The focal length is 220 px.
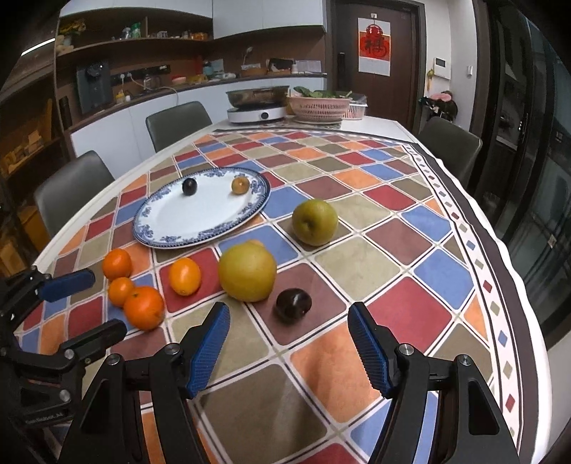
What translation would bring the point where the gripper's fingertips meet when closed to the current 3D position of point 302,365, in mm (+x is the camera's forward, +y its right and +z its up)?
(16, 9, -52)

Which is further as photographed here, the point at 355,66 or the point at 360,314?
the point at 355,66

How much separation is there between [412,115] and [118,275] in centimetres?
252.0

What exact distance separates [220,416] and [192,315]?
0.306 ft

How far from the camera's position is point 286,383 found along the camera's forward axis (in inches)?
5.34

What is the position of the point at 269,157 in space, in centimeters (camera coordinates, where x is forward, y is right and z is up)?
(45.2, -4.2, 19.3)

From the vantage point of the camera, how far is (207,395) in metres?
0.13

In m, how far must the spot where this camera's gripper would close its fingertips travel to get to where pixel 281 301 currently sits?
0.04

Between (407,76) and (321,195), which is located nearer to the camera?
(321,195)

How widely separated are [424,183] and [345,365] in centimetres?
38.0

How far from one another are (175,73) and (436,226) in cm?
229.1

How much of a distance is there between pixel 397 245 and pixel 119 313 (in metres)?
0.32

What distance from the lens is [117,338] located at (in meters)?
0.10

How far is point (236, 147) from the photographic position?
528 millimetres

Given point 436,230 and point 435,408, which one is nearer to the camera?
point 435,408

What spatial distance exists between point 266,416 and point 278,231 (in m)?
0.20

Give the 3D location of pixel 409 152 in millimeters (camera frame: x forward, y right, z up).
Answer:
(501, 332, 256)

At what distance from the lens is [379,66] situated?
153.1 cm

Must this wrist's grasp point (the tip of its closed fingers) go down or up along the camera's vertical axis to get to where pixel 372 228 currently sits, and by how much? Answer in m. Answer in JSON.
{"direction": "up", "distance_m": 0.058}

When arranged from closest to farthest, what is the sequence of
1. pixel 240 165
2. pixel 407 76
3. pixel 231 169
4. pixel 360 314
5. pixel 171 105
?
pixel 360 314 < pixel 231 169 < pixel 240 165 < pixel 171 105 < pixel 407 76

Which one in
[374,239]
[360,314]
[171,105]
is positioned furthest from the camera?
[171,105]

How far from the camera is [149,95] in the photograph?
2.888 ft

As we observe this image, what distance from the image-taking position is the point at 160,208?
1.015ft

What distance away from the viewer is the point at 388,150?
50.0cm

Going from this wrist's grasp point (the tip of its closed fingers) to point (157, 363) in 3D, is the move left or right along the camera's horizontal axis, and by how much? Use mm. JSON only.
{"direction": "left", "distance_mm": 50}

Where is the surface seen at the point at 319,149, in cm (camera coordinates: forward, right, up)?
(48.3, 7.2, 22.8)

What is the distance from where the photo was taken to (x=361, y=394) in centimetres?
12.5
